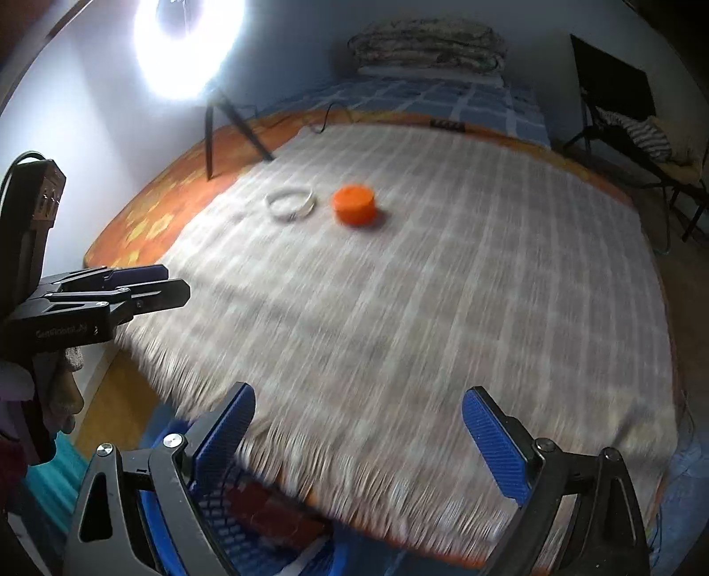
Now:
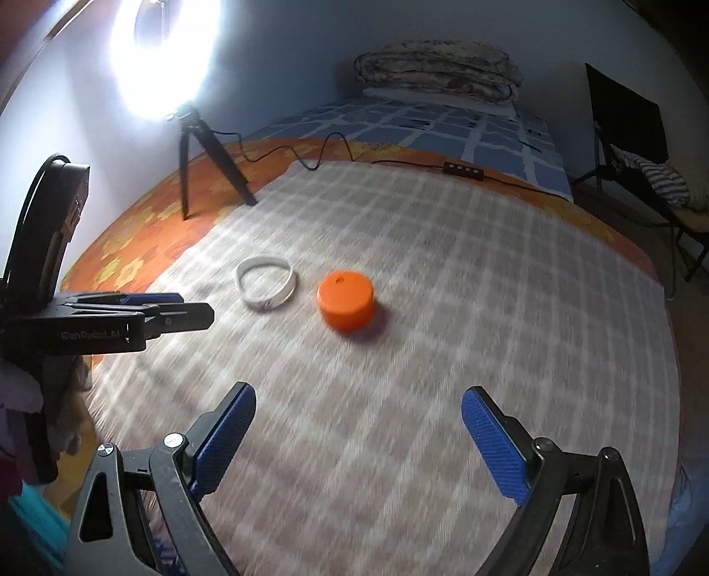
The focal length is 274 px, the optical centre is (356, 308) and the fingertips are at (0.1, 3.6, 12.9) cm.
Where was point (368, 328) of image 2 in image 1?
[372, 223]
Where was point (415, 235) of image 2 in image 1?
[407, 167]
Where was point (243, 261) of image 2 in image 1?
[271, 193]
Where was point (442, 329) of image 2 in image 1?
[429, 220]
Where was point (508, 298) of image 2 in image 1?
[483, 203]
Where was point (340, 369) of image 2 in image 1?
[351, 249]
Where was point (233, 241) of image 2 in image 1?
[258, 184]
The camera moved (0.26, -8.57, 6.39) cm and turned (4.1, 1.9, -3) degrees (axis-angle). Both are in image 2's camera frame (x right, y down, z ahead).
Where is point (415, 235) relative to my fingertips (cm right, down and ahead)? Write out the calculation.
Match in image 1: (407, 167)
Lens distortion: too large to triangulate
Estimated depth ~ 28.7 cm
Right of the camera ~ 6.5 cm
Down from the camera ~ -7.9 cm
From the fingertips = (right, down, depth) - fingertips = (6.5, -7.9, 28.7) - (0.1, 3.6, 12.9) = (6.4, -11.5, 15.8) cm
Would closing now pinch that exact spot? no
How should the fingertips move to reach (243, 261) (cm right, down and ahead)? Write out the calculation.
Match in image 1: (271, 193)
Lens distortion: too large to triangulate
Estimated depth ~ 27.3 cm
Right of the camera ~ -12.1 cm
Down from the camera ~ -5.0 cm
From the fingertips = (right, down, depth) - fingertips = (-12.1, -5.0, 27.3) - (0.1, 3.6, 12.9) = (-12.2, -8.6, 14.4) cm
Would closing now pinch that exact spot? no
